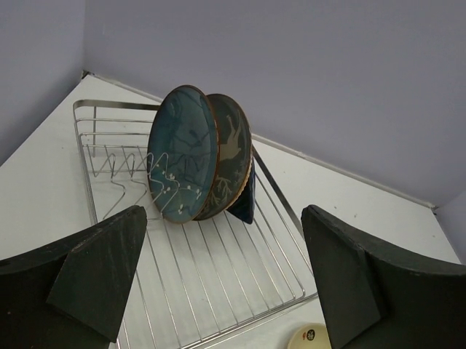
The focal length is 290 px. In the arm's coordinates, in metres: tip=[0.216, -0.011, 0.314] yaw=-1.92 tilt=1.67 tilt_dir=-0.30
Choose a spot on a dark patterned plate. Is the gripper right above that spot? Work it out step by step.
Dark patterned plate: at (183, 138)
Where the gripper would land: below the picture
Gap right in the picture ~ -0.011 m
Gap up in the picture ~ 0.256 m
Picture right, in the arm's axes = (cos(yaw), sin(yaw)) = (cos(-1.92), sin(-1.92)) = (-0.342, -0.940)
Picture up, in the arm's axes = (-sin(yaw), cos(yaw)) = (0.940, -0.342)
Move = gap right * picture right + gap up * picture up = -0.011 * (-0.342, -0.940) + 0.256 * (0.940, -0.342) = (0.244, -0.077) m
Target = tip + move = (0.216, -0.011) + (0.244, -0.077) = (0.460, -0.088) m
Distance to move = sqrt(0.244**2 + (-0.077)**2) = 0.256 m
Lined up (within 0.02 m)? 0.256 >= 0.02, so no
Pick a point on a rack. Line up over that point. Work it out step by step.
Rack: at (214, 276)
Where the gripper would land: below the picture
Gap right in the picture ~ 0.097 m
Gap up in the picture ~ 0.119 m
Picture right, in the arm's axes = (cos(yaw), sin(yaw)) = (cos(-1.92), sin(-1.92)) = (-0.342, -0.940)
Picture up, in the arm's axes = (-sin(yaw), cos(yaw)) = (0.940, -0.342)
Move = gap right * picture right + gap up * picture up = 0.097 * (-0.342, -0.940) + 0.119 * (0.940, -0.342) = (0.079, -0.132) m
Target = tip + move = (0.216, -0.011) + (0.079, -0.132) = (0.295, -0.143) m
Distance to move = sqrt(0.079**2 + (-0.132)**2) = 0.154 m
Already lined up (within 0.02 m)? 0.154 >= 0.02, so no
